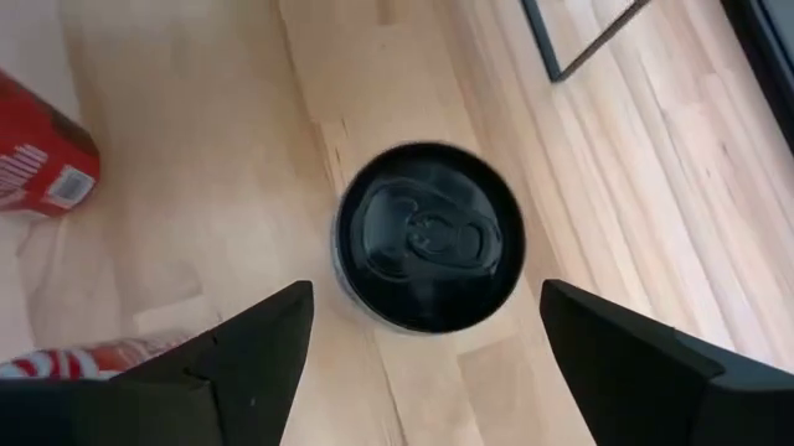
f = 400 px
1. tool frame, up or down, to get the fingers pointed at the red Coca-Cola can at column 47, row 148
up
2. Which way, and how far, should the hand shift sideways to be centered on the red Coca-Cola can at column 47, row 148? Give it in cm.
left: 17.8 cm
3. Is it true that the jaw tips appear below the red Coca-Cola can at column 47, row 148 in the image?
yes
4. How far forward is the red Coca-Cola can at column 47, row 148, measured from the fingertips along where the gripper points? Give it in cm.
9.7 cm
